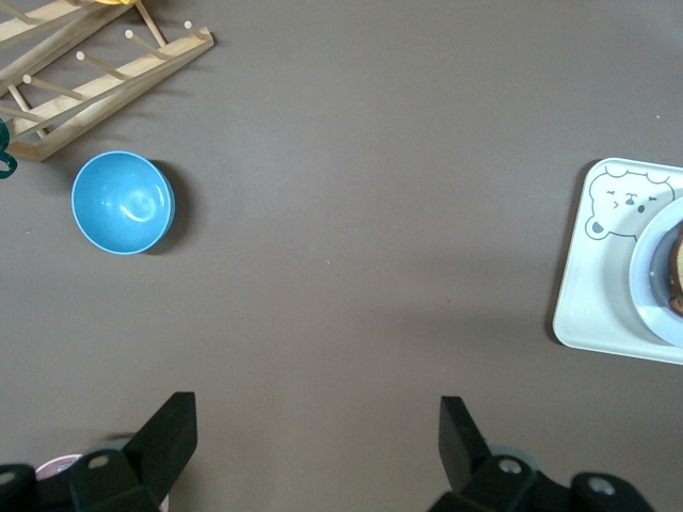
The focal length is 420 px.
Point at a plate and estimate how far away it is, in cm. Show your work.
Location: (648, 269)
Edge pixels: (655, 216), (655, 334)
Apparent size = 334 − 216 = 118 px
Physical size ≈ 16.3 cm
Distance from the camera = focal length × physical size ÷ apparent size = 420 × 16.3 ÷ 118 = 58.0 cm
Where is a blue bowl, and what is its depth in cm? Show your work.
Location: (122, 196)
Edge pixels: (86, 237), (156, 167)
Apparent size = √((156 − 86)² + (237 − 167)²) = 99 px
Physical size ≈ 13.2 cm
Distance from the camera = focal length × physical size ÷ apparent size = 420 × 13.2 ÷ 99 = 56.0 cm
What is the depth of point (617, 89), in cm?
55.0
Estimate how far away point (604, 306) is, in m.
0.58
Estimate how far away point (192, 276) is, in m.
0.60
